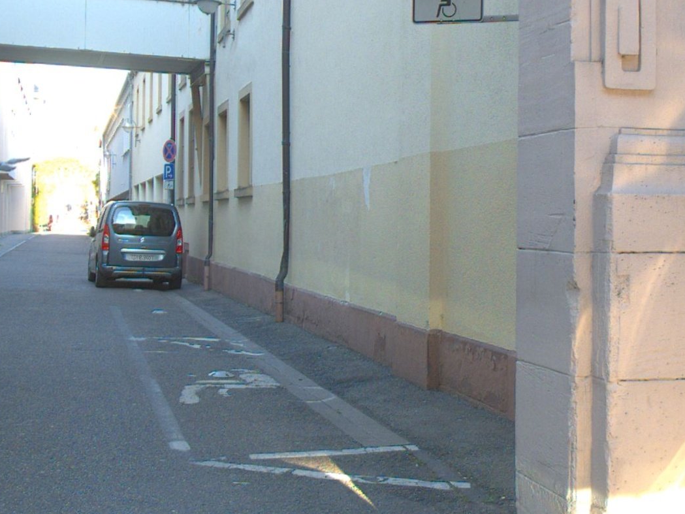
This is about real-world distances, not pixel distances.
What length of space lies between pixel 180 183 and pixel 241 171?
10.8m

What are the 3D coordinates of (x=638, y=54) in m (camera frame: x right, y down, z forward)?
(0.86, -0.56, 3.02)

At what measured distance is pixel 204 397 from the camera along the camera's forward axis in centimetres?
800

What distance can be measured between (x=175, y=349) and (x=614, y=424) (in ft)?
27.3

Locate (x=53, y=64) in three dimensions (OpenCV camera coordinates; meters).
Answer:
(-6.17, -3.92, 22.61)

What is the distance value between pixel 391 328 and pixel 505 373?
2.65 m

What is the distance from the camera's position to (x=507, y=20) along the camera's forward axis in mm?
5836

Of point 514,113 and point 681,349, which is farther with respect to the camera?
point 514,113

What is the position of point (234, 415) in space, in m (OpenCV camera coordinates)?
(-0.73, 1.02, 7.26)

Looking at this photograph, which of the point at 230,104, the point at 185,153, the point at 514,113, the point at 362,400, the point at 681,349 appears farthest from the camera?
the point at 185,153

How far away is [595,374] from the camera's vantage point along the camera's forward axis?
3.08 meters

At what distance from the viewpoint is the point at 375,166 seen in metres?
10.0

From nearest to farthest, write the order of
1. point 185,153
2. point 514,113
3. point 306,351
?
point 514,113 → point 306,351 → point 185,153

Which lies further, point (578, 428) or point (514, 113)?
point (514, 113)

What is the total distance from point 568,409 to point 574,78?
0.94m

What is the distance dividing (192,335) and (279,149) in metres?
3.30

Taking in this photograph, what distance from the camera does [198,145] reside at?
23659 millimetres

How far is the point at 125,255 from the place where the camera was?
72.4ft

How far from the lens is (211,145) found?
2318 centimetres

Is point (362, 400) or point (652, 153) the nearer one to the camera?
point (652, 153)

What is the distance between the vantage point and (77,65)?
74.1 ft

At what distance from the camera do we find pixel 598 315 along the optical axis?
3044 millimetres

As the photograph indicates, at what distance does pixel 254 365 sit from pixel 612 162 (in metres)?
7.28
